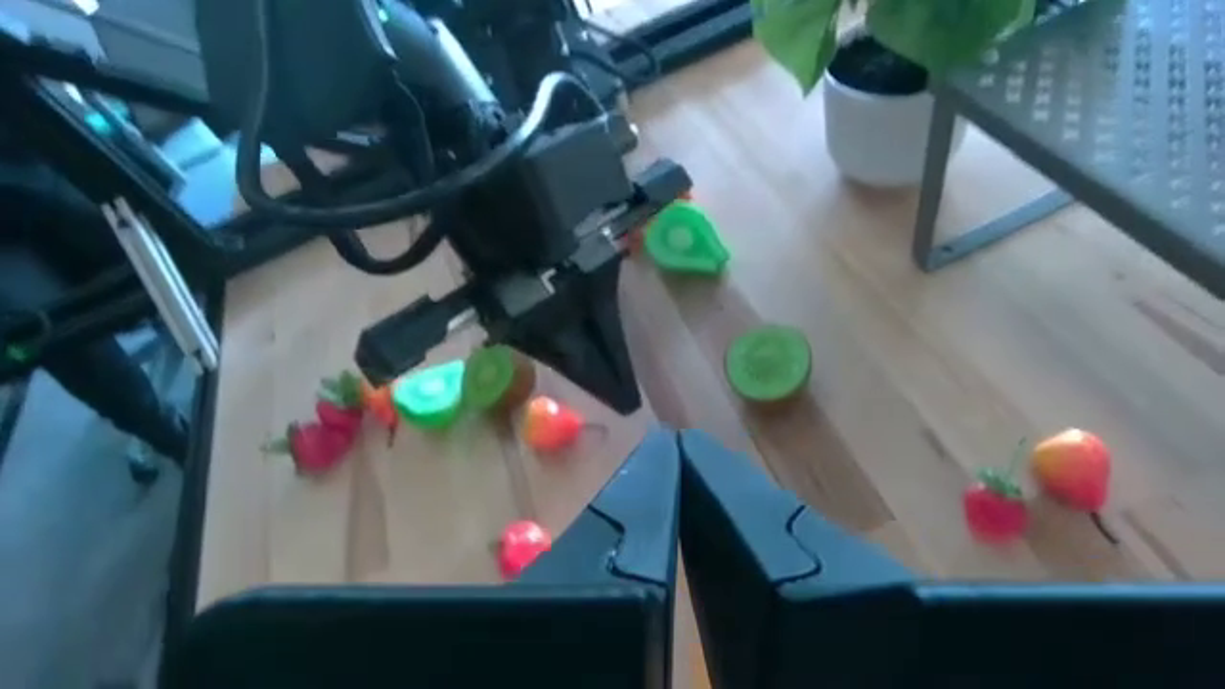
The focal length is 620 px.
In this picture, how far from the camera is the halved kiwi at x=768, y=362? Use a full sentence.
Answer:
The picture puts the halved kiwi at x=768, y=362 at a depth of 34.6 cm.
Is the halved kiwi at x=768, y=362 more than 2 cm in width?
Answer:
Yes
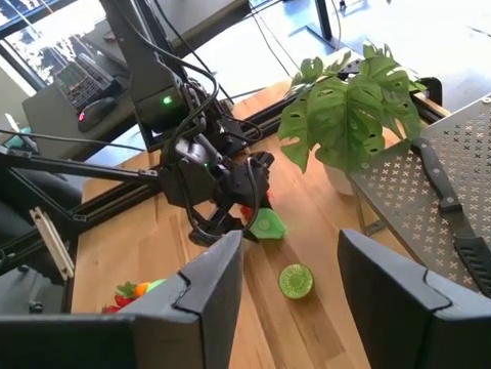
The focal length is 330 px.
In this picture, how far from the camera is the leafy plant? Use a full sentence.
Answer:
The picture puts the leafy plant at a depth of 37.8 cm.
Is the green lime slice at x=295, y=280 more than 6 cm in width?
Answer:
No
